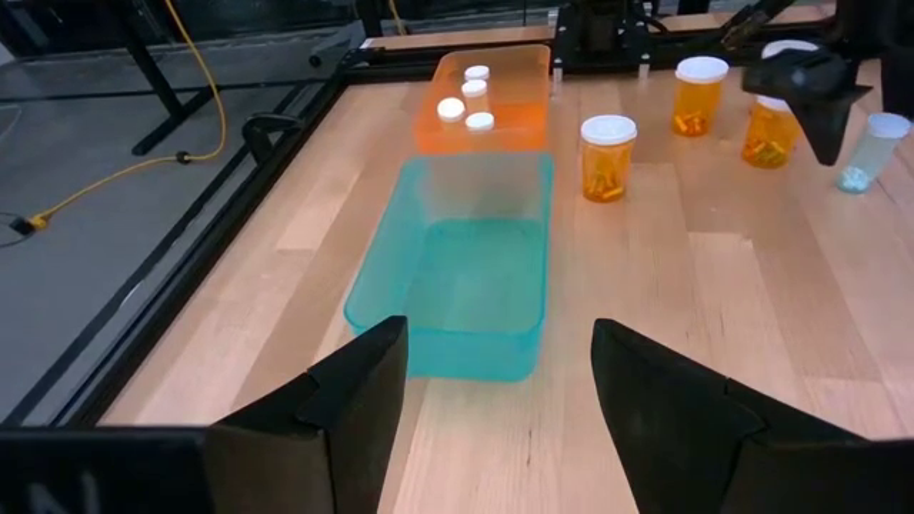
gap between jaw tips and the teal bin at [454, 266] in cm? Approx. 29.1 cm.
